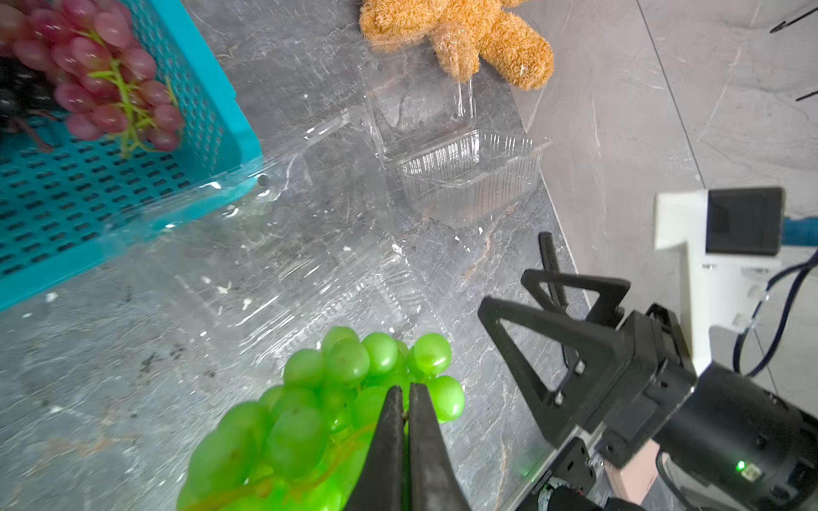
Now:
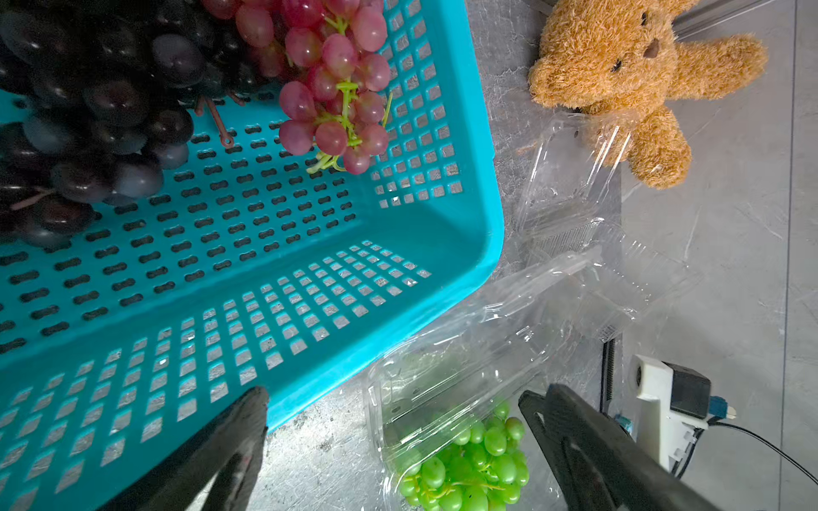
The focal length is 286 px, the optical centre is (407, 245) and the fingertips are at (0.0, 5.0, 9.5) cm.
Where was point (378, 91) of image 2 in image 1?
[154, 78]
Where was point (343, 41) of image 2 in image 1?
[82, 40]
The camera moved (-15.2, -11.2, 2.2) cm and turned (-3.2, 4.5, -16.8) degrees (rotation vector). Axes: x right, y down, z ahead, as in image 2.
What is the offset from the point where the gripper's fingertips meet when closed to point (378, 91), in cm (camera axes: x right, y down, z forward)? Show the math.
Match in image 1: (154, 78)
Lens distortion: small
Corrected for the turn = (154, 78) rotated by (3.2, -4.5, 16.8) degrees = (169, -36)
Parallax in x = 169 − 378 = -209 px
Pixels from centre = 169 − 407 = -238 px
Depth = (focal length × move right − pixels from centre × move ahead) ÷ parallax = (286 × (-15.2) − (-238) × 2.2) ÷ (-209) = (-4347.2 − (-523.6)) ÷ (-209) = -3823.6 ÷ (-209) = 18.3 cm
Right of the camera ≈ -1.8 cm
Down from the camera ≈ -9.2 cm
From the fingertips = (right, down, depth) − fingertips = (-1.8, -9.2, 18.3) − (0.0, 5.0, 9.5) = (-1.8, -14.2, 8.8) cm
Between the fingers? no
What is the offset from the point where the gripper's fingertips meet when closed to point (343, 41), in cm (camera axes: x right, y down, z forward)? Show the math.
Match in image 1: (82, 40)
Lens distortion: small
Corrected for the turn = (82, 40) rotated by (3.2, -4.5, 16.8) degrees = (95, -110)
Parallax in x = 95 − 343 = -248 px
Pixels from centre = 95 − 407 = -312 px
Depth = (focal length × move right − pixels from centre × move ahead) ÷ parallax = (286 × (-15.2) − (-312) × 2.2) ÷ (-248) = (-4347.2 − (-686.4)) ÷ (-248) = -3660.8 ÷ (-248) = 14.8 cm
Right of the camera ≈ -3.4 cm
Down from the camera ≈ -9.9 cm
From the fingertips = (right, down, depth) − fingertips = (-3.4, -9.9, 14.8) − (0.0, 5.0, 9.5) = (-3.4, -14.9, 5.3) cm
Between the fingers? no
